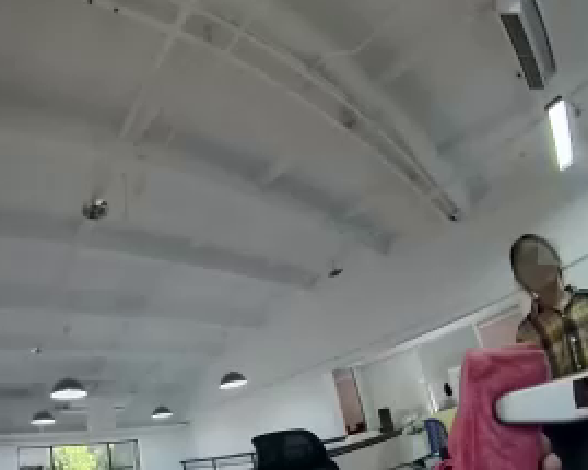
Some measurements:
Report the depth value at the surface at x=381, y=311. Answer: 5211 millimeters
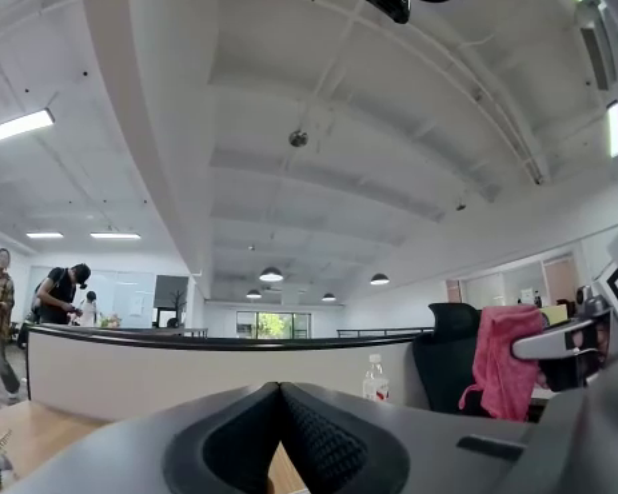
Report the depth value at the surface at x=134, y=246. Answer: 3731 millimeters
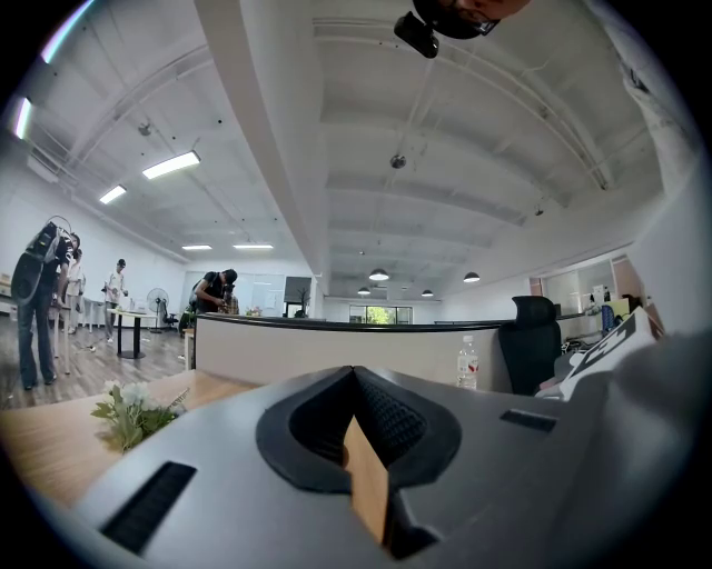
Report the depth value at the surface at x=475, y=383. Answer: 428 millimeters
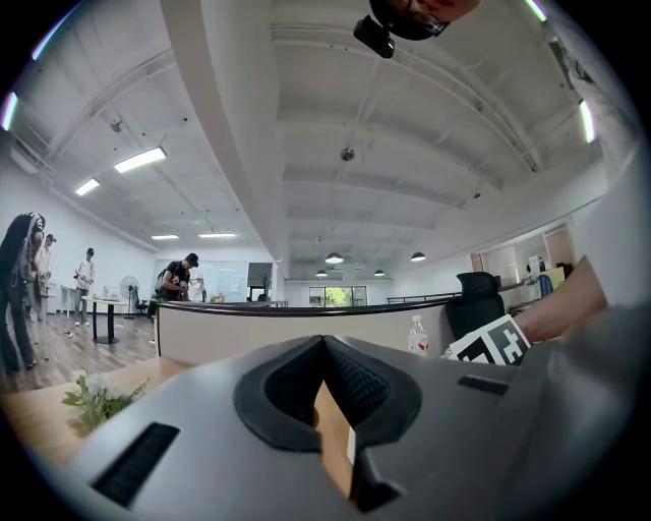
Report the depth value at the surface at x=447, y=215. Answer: 4015 millimeters
